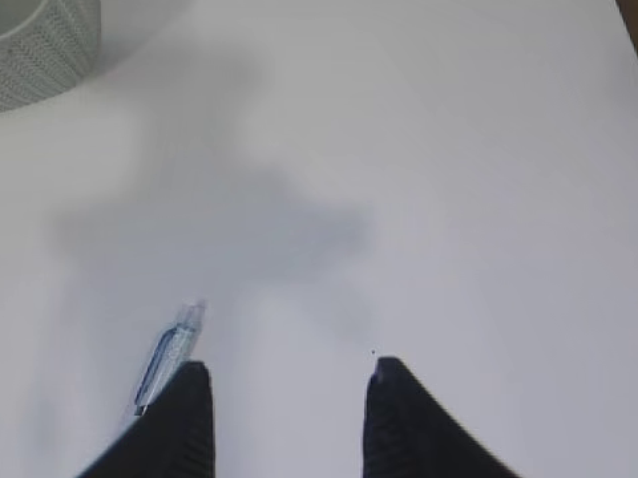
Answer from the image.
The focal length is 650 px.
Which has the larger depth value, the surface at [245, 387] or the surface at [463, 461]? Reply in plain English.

My answer is the surface at [245, 387].

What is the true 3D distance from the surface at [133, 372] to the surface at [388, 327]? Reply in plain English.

Roughly 14.2 centimetres.

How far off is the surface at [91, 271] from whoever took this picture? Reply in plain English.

Maybe 36.5 centimetres.

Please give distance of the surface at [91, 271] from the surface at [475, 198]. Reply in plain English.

Roughly 21.9 centimetres.

